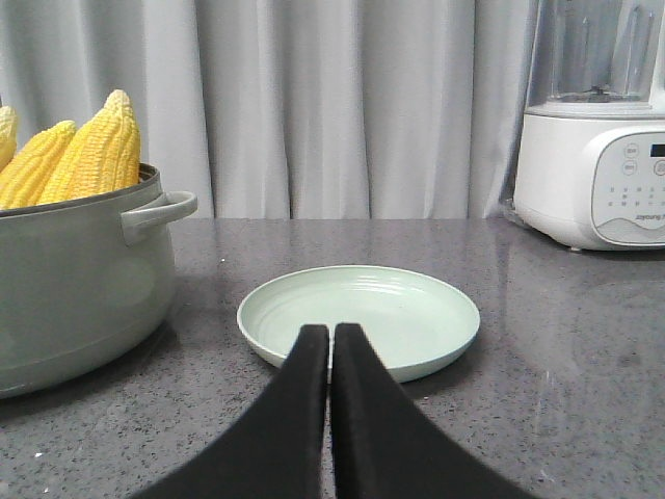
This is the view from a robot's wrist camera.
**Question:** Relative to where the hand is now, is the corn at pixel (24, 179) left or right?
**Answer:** left

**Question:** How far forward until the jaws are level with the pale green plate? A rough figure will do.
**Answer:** 28 cm

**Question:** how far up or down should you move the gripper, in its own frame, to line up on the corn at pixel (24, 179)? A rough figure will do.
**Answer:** down 4 cm

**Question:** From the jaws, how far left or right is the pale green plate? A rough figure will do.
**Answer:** right 8 cm

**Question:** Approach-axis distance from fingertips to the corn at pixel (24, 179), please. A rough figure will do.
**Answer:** 33 cm

